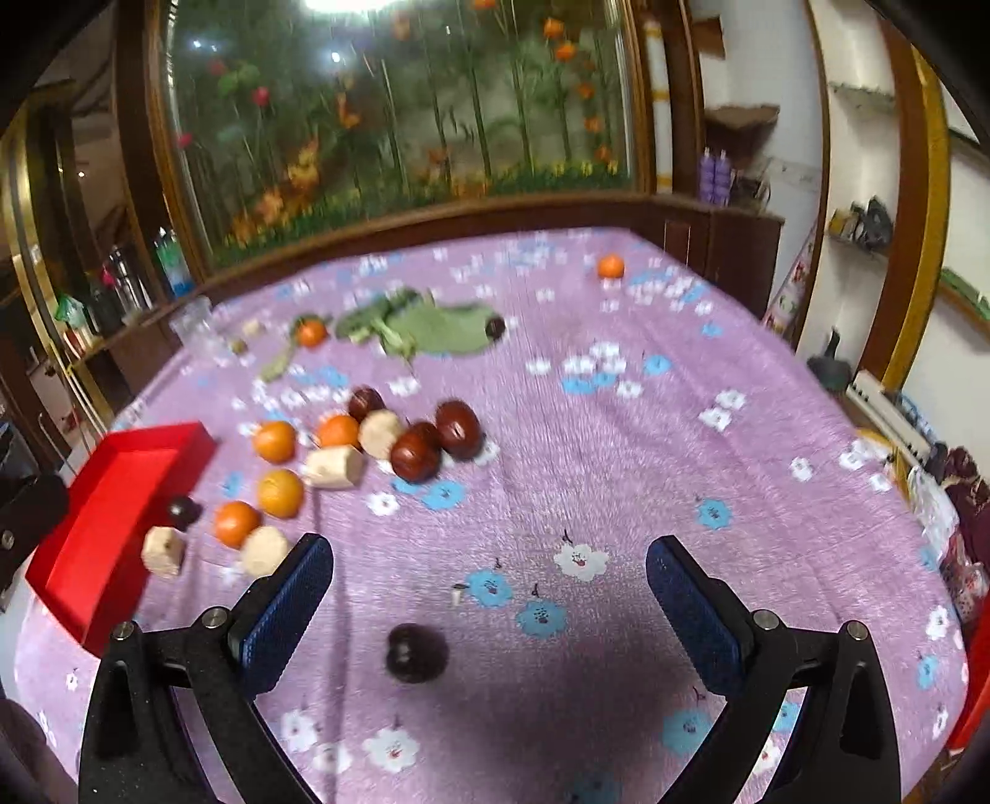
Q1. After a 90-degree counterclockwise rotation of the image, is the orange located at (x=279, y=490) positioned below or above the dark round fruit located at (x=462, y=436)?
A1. below

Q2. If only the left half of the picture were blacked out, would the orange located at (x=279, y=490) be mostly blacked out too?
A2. yes

